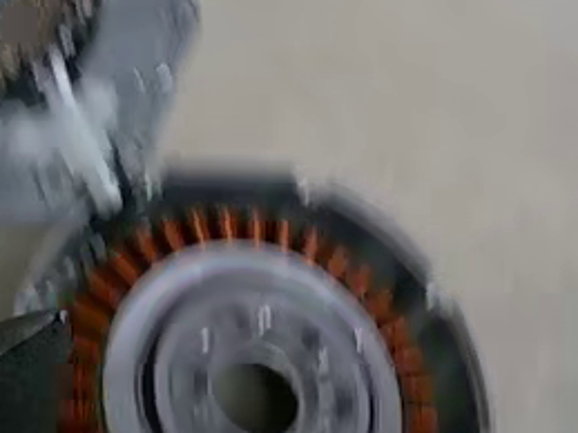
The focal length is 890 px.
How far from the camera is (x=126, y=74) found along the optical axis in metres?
0.145

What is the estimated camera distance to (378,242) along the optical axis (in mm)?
175

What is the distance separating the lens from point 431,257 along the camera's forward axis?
18.6cm

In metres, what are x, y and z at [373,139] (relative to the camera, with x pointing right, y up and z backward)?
(0.018, 0.017, -0.195)

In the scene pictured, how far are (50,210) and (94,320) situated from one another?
1.9 cm

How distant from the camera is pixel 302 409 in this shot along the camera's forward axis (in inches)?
5.98

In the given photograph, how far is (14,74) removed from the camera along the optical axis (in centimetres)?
13.5

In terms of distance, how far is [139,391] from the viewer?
140 millimetres

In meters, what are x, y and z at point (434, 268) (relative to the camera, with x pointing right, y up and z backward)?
(0.030, -0.011, -0.185)

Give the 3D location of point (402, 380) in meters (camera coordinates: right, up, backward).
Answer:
(0.021, -0.031, -0.162)

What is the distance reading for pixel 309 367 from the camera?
0.512 feet

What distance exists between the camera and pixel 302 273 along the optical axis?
16.2 cm

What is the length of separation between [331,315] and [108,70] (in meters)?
0.059

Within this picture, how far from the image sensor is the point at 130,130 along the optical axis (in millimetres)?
144
